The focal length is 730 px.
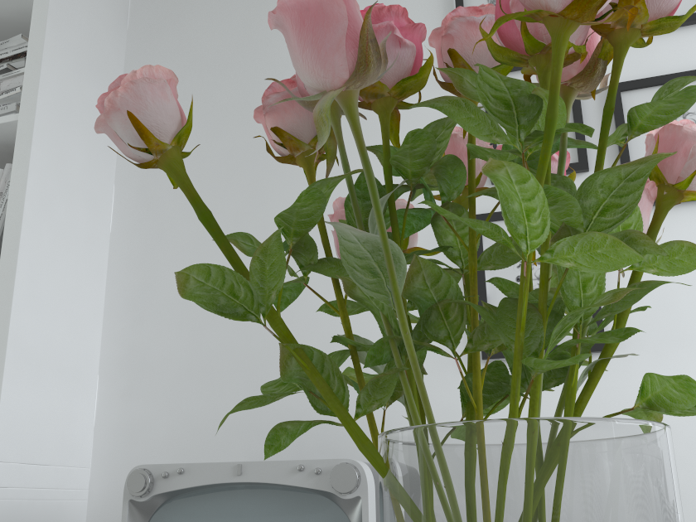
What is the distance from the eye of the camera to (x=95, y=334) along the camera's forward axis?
68.1 inches

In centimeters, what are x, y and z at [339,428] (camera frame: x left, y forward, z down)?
(2, 151, 35)

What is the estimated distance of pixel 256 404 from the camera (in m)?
0.43

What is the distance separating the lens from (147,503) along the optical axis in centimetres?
117

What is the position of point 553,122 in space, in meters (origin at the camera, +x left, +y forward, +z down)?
(-0.10, 0.35, -0.07)

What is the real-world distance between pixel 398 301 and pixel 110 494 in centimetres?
145

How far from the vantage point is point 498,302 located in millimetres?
1485

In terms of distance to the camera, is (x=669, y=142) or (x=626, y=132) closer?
(x=626, y=132)

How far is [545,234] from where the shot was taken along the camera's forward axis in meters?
0.32

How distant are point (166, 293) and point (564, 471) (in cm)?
149

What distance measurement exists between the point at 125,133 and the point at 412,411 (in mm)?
233

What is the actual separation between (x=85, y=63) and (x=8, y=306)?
676 mm

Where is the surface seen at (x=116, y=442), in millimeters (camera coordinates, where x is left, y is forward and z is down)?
(528, 1653, 413)

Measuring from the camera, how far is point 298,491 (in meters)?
1.12

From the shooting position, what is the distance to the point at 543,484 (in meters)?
0.34

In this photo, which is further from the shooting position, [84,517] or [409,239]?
[84,517]

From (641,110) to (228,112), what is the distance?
1532 mm

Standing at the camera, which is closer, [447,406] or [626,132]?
[626,132]

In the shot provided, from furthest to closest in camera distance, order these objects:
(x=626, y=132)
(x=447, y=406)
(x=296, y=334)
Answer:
(x=296, y=334) → (x=447, y=406) → (x=626, y=132)

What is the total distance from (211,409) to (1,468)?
43cm

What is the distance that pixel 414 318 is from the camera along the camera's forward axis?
55 centimetres

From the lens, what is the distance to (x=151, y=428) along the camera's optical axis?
1.64m

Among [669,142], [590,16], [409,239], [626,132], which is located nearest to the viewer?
[590,16]
